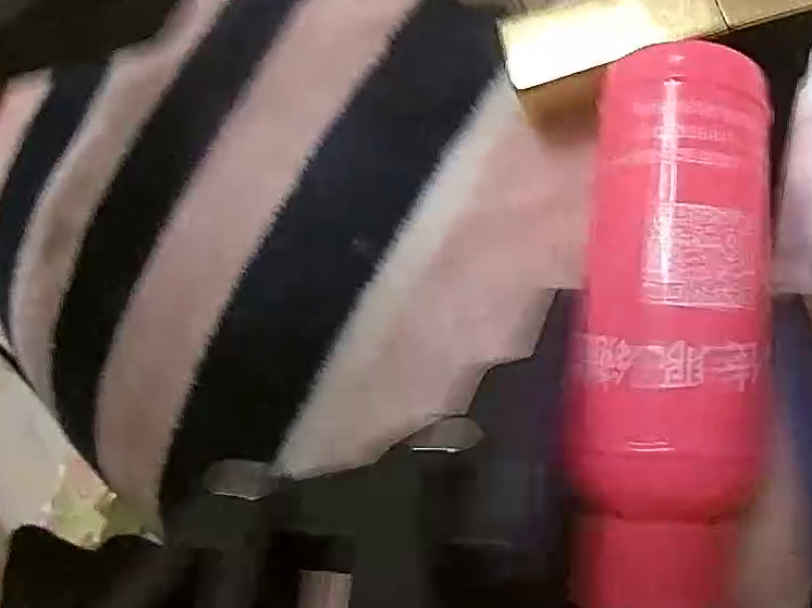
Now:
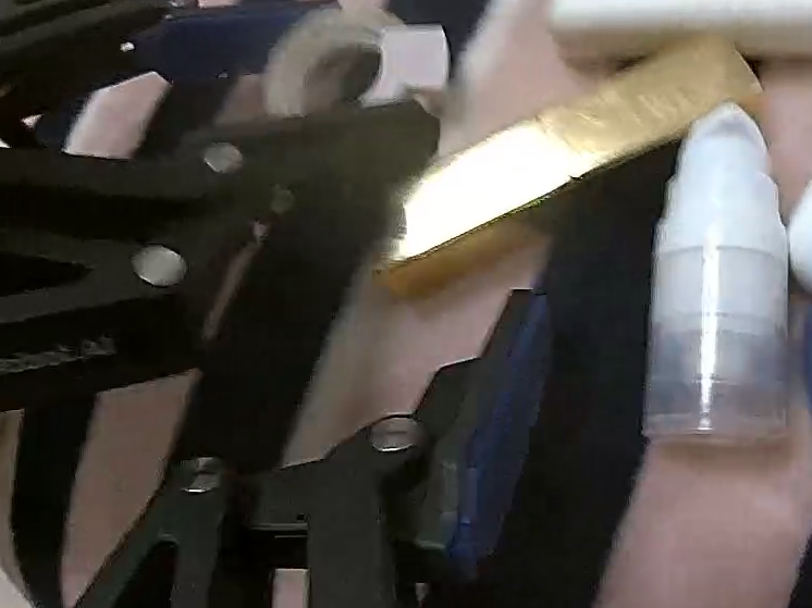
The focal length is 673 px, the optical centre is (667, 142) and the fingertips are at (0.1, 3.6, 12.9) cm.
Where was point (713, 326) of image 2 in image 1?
out of view
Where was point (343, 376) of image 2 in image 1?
[455, 196]
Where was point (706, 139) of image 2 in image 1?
out of view
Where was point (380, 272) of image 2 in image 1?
[511, 93]
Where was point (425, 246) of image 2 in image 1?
[563, 73]
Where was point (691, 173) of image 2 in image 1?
out of view
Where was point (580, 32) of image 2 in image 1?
out of view
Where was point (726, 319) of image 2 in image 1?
out of view
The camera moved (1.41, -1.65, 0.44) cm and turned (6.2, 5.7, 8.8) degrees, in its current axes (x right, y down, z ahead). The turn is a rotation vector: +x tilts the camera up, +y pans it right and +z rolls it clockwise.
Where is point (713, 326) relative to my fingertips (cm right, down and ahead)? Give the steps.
Match in image 1: out of view, so can't triangulate
Depth ≈ 11.0 cm
Right of the camera = (x - centre x) * depth / focal length = (713 - 667) * 11.0 / 673 = 0.8 cm
Down from the camera = (y - centre y) * depth / focal length = (326 - 142) * 11.0 / 673 = 3.0 cm
Offset = (right, down, depth) - fingertips = (0.8, 3.0, 11.0) - (0.1, 3.6, 12.9) = (0.7, -0.6, -1.9) cm
Between the fingers? maybe
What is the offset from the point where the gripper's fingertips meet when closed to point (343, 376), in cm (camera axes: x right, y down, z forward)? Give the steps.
Match in image 1: (455, 196)
Lens distortion: too large to triangulate
Depth ≈ 12.6 cm
Right of the camera ≈ -7.0 cm
Down from the camera ≈ 5.0 cm
Offset = (right, down, depth) - fingertips = (-7.0, 5.0, 12.6) - (0.1, 3.6, 12.9) = (-7.1, 1.4, -0.3) cm
Between the fingers? no
